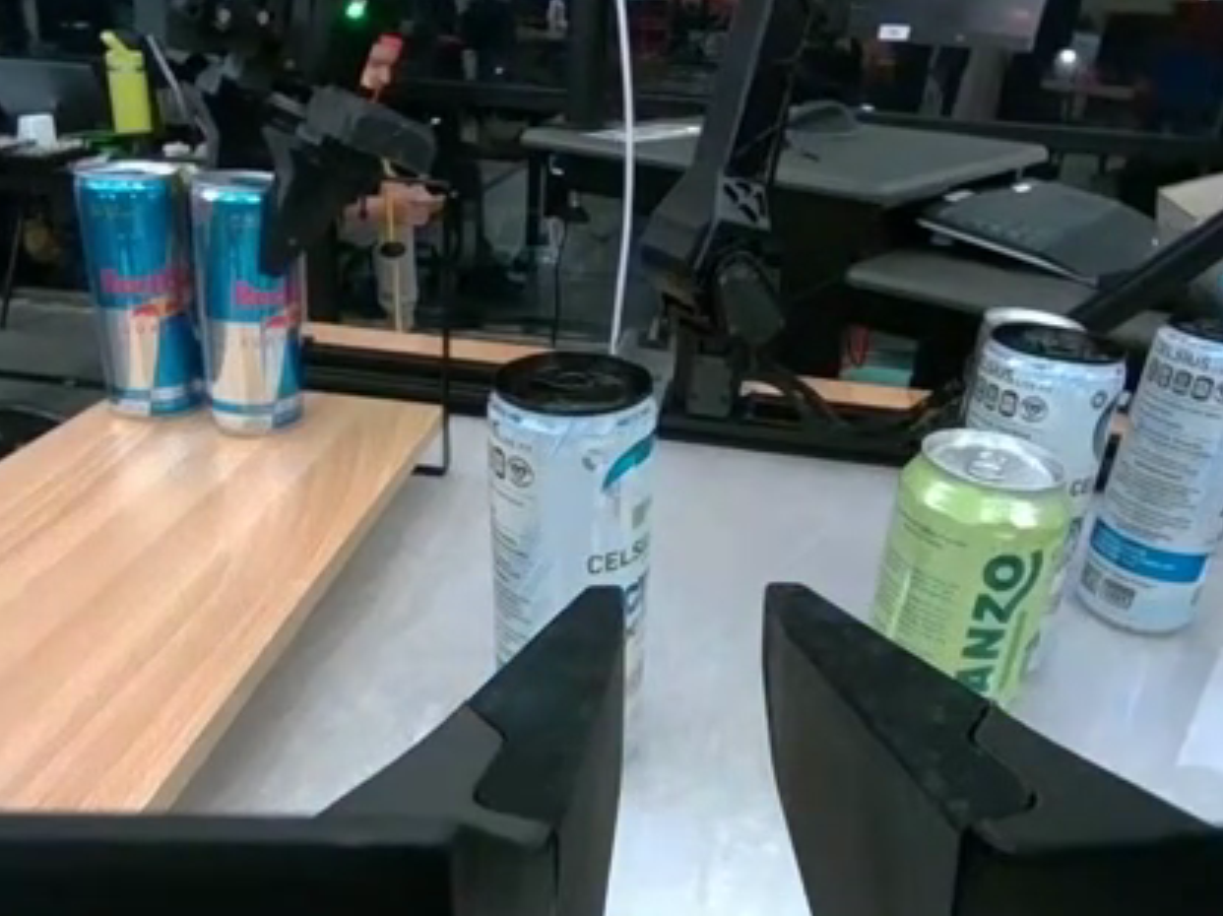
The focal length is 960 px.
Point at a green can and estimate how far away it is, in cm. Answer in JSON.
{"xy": [982, 509], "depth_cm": 34.8}
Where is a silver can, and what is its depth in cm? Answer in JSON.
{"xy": [574, 403], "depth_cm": 30.6}
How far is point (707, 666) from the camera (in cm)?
43.8
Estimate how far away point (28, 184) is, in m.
1.912
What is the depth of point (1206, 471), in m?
0.443
